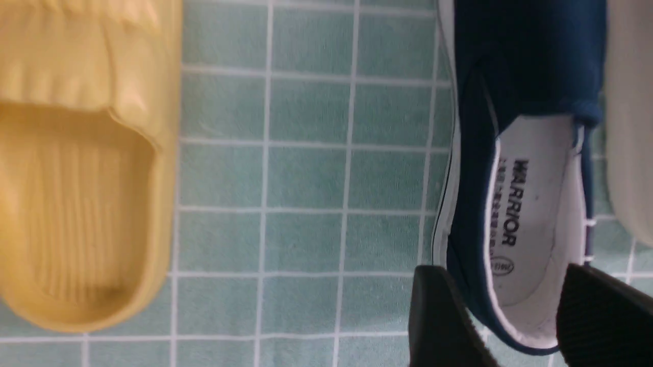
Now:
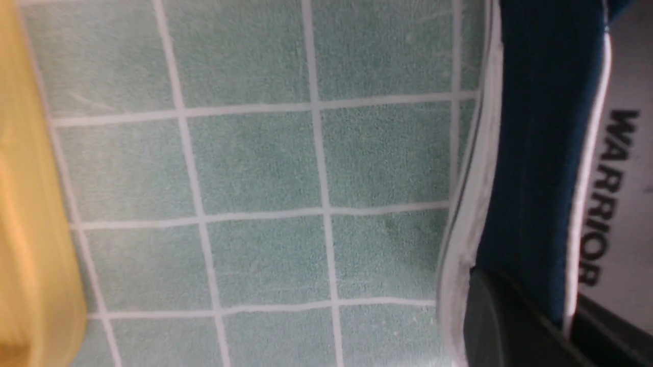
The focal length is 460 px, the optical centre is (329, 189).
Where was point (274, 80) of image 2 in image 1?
[327, 129]
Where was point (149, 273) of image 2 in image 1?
[221, 244]
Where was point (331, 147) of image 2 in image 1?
[353, 172]
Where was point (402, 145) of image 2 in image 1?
[395, 175]
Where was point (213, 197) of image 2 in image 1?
[274, 196]
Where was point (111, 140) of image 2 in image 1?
[217, 154]
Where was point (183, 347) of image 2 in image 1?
[233, 300]
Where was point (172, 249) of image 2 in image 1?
[241, 229]
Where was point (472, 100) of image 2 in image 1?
[437, 154]
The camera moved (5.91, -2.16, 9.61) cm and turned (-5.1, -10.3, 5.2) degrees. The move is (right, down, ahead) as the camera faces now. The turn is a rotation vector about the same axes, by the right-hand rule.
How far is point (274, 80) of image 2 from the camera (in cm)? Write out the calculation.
In image 1: (327, 129)
Lens distortion: small
Without the rotation = (327, 129) rotated by (5.1, 10.3, -5.2) degrees = (404, 82)
Parallax in x = 404 - 274 = 130 px
Pixels from centre = 404 - 329 = 75 px
Depth = (focal length · move right - pixels from centre · move ahead) / parallax = (460 · 5.91 - 75 · 9.61) / 130 = (2718.6 - 720.75) / 130 = 1997.85 / 130 = 15.4 cm
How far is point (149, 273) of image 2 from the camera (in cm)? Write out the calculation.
In image 1: (221, 244)
Lens distortion: small
Without the rotation = (221, 244) rotated by (5.1, 10.3, -5.2) degrees = (309, 207)
Parallax in x = 309 - 149 = 160 px
Pixels from centre = 309 - 329 = -20 px
Depth = (focal length · move right - pixels from centre · move ahead) / parallax = (460 · 5.91 - (-20) · 9.61) / 160 = (2718.6 - (-192.2)) / 160 = 2910.8 / 160 = 18.2 cm
